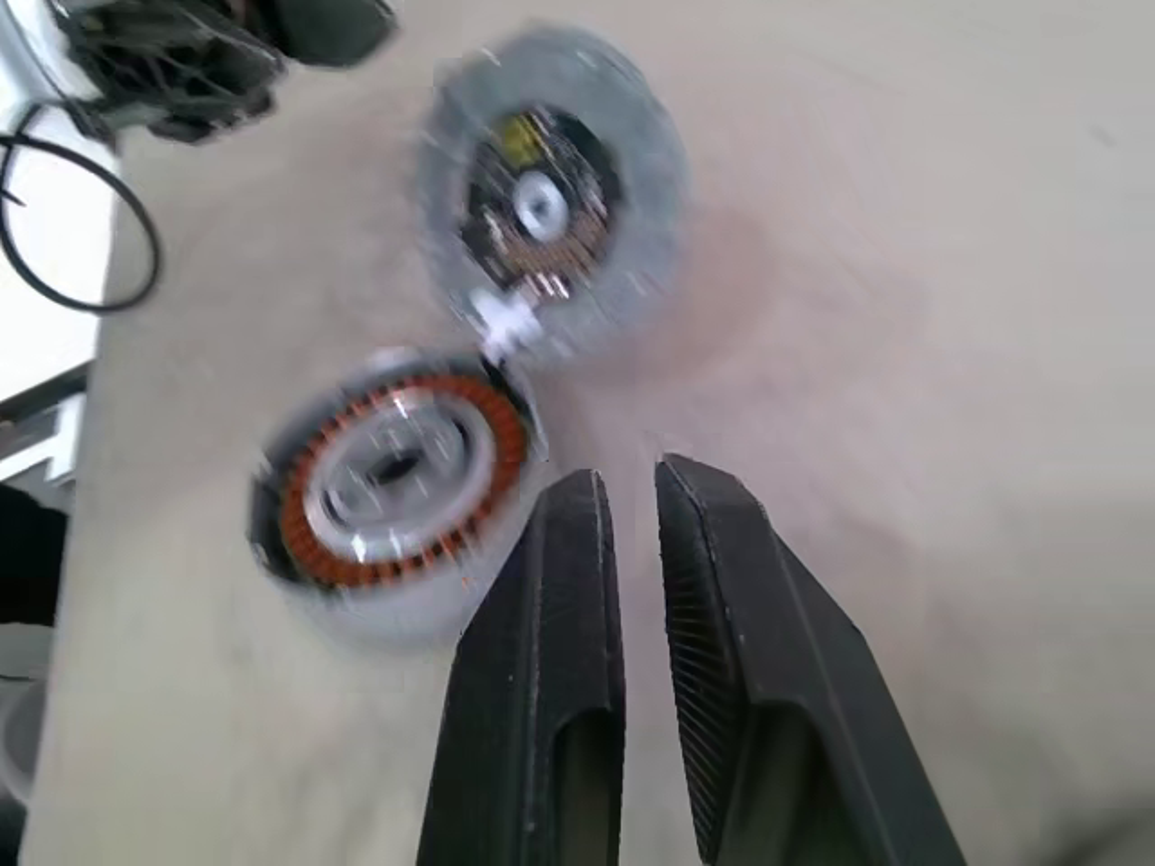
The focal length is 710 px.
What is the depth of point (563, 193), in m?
0.205
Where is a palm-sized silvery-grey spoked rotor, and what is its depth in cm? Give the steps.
Pixel: (551, 161)
Edge pixels: (487, 51), (614, 336)
Size in the image = √((614 - 487)² + (336 - 51)²) = 312 px
Actual size ≈ 9.0 cm
Depth = focal length × actual size / size in the image = 710 × 9.0 / 312 = 20.5 cm
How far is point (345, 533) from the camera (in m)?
0.193
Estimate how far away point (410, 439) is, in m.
0.212
